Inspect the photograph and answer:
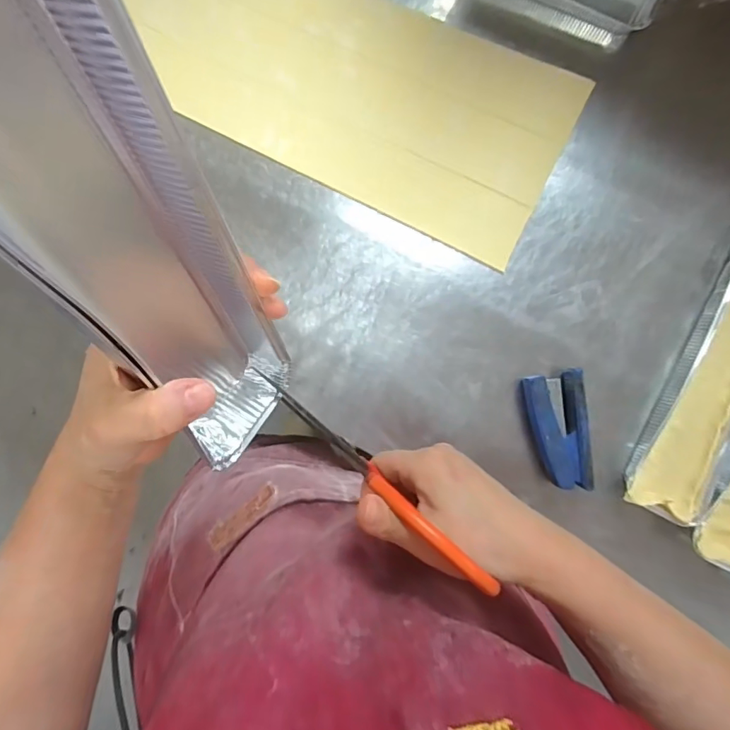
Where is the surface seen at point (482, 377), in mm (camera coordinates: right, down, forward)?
(124, 9, 570)

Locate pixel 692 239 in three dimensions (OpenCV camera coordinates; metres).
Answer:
(0.352, -0.142, 0.577)

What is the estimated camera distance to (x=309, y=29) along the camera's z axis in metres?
0.56

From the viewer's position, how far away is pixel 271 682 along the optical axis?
0.25 metres

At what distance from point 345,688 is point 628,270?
1.651ft

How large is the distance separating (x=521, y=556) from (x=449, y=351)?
0.29 metres

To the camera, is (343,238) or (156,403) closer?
(156,403)

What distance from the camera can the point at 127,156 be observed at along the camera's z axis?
6.84 inches

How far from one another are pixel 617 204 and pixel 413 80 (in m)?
0.27

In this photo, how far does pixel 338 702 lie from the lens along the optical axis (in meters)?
0.26

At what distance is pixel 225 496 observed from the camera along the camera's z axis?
0.47m

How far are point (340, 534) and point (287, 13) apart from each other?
0.58 meters

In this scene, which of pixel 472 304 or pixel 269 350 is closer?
pixel 269 350

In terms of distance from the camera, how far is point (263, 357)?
313 mm

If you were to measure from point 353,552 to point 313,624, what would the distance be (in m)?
0.06

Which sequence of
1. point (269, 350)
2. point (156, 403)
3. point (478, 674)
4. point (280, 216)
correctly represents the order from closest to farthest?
point (156, 403) < point (478, 674) < point (269, 350) < point (280, 216)

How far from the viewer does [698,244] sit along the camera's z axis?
1.910 feet

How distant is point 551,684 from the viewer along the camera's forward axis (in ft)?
0.87

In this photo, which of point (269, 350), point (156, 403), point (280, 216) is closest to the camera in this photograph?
point (156, 403)

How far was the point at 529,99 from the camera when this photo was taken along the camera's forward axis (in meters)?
0.57

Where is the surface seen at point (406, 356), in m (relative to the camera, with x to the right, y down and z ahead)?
(0.043, -0.013, 0.565)

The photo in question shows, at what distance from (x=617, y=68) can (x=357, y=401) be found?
19.26 inches

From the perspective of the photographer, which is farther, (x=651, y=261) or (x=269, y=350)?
(x=651, y=261)
